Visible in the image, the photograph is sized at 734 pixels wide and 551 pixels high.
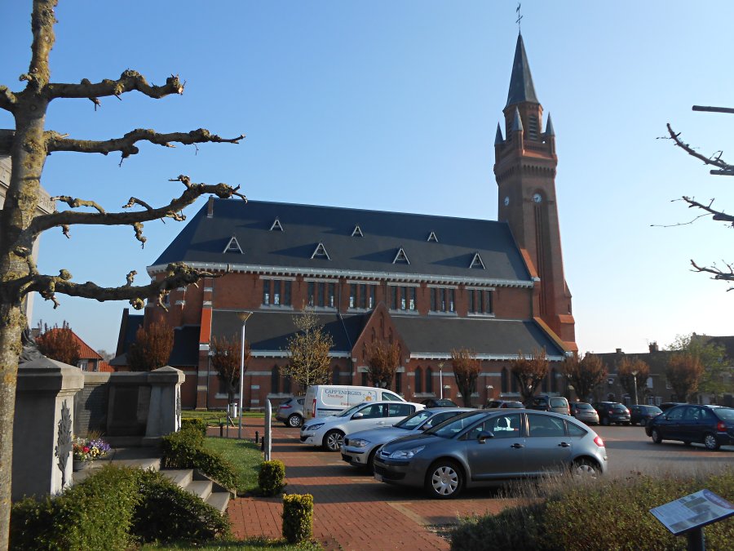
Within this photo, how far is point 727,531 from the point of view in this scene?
187 inches

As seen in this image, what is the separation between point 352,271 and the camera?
47469 millimetres

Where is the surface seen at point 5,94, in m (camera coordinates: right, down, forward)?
(-2.97, -1.49, 4.56)

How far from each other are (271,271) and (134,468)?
38.5 m

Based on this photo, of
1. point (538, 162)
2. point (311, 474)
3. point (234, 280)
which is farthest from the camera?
point (538, 162)

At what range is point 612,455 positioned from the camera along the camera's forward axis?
687 inches

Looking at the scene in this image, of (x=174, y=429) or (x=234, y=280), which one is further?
(x=234, y=280)

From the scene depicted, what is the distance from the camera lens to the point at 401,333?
4519 centimetres

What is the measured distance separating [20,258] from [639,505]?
20.2 feet

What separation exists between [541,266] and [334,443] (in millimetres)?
41815

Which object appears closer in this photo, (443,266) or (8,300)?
(8,300)

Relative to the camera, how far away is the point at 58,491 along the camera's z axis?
5707 millimetres

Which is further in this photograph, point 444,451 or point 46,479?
point 444,451

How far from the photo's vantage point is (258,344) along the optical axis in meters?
40.0

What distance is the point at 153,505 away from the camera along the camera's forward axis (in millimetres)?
6895

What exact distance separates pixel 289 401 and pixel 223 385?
1051cm

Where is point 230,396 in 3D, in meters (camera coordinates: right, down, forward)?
(-9.21, 8.14, 37.44)

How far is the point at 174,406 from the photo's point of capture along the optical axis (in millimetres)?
11102

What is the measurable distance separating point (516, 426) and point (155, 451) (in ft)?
22.2

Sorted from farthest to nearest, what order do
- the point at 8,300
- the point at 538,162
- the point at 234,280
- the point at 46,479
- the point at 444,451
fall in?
the point at 538,162
the point at 234,280
the point at 444,451
the point at 46,479
the point at 8,300

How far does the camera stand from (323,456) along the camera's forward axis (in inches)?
639

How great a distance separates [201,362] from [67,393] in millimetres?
33858

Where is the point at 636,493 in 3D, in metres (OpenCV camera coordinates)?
(2.84, 2.29, 5.84)
